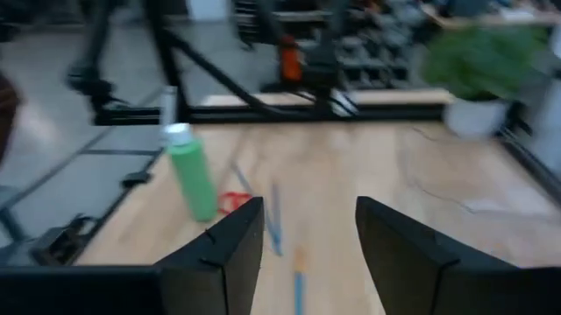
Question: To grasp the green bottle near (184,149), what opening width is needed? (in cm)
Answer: About 4.6 cm.

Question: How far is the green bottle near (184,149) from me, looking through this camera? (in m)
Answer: It's roughly 0.392 m from the lens.

